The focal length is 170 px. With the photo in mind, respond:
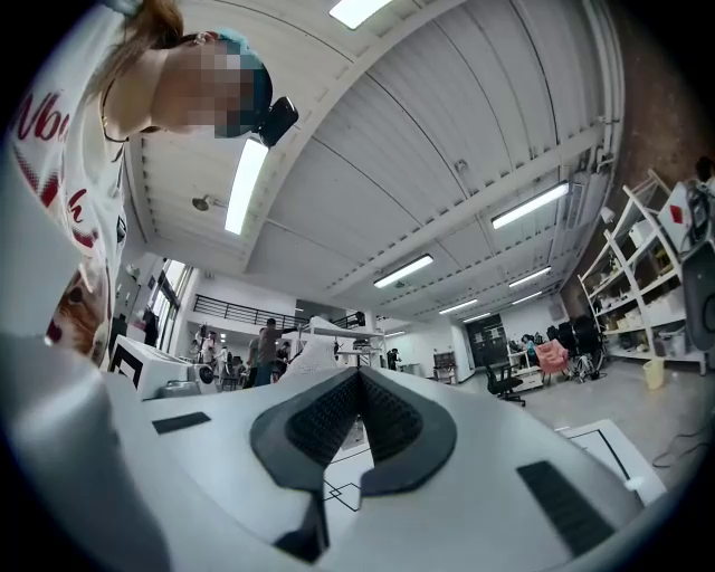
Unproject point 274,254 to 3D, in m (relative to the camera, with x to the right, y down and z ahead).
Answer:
(-1.539, -0.544, 2.792)

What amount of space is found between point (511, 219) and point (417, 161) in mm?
1472

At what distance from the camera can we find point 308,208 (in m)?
2.03

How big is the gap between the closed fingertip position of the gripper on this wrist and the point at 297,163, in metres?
2.02

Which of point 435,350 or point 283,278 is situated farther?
point 435,350

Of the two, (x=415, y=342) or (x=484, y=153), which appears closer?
(x=484, y=153)

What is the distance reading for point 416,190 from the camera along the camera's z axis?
186.9 cm

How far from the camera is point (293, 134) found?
1.22 metres

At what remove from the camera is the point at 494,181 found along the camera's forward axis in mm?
1649

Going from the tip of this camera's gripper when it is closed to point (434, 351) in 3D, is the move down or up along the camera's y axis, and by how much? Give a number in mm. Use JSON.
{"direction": "down", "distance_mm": 1944}

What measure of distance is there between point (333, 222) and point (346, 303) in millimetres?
2756

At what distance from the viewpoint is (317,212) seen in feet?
6.93

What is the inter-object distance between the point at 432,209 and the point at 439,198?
7.73 inches

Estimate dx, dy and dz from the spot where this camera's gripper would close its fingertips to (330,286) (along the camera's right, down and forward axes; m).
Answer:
(-0.728, -0.006, 3.920)

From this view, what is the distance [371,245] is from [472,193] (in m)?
1.70

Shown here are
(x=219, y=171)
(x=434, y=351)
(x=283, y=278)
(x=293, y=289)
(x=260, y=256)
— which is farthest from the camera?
(x=434, y=351)

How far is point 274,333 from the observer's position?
9.487 feet

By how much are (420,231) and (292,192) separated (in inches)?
73.92

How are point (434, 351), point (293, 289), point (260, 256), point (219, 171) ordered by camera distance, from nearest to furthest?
1. point (219, 171)
2. point (260, 256)
3. point (293, 289)
4. point (434, 351)

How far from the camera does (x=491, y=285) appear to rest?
4.55m

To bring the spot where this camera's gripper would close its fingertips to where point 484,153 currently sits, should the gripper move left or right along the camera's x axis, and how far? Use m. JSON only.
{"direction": "right", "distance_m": 1.401}

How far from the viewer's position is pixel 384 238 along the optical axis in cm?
265.5

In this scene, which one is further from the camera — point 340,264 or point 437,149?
point 340,264

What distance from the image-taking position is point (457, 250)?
3.01 m

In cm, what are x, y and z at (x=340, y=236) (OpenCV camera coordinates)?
(-31.6, -75.0, 254.5)

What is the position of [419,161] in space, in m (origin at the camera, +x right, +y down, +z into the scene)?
(0.637, -1.334, 1.532)

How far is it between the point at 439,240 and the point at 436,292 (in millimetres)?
2308
